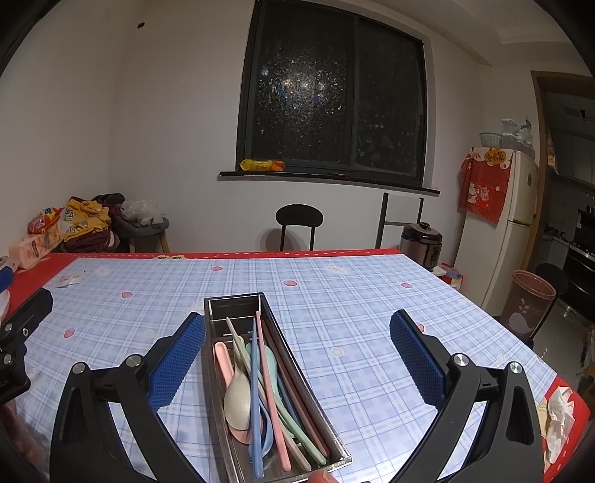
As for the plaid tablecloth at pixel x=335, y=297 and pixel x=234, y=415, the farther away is the plaid tablecloth at pixel x=335, y=297.
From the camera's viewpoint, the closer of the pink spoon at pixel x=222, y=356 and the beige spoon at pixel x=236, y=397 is the beige spoon.
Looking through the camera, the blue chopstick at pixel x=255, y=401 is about 7.1 inches away.
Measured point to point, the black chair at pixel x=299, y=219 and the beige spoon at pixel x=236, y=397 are 41.3 inches apart.
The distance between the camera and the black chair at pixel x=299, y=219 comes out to 46.9 inches.
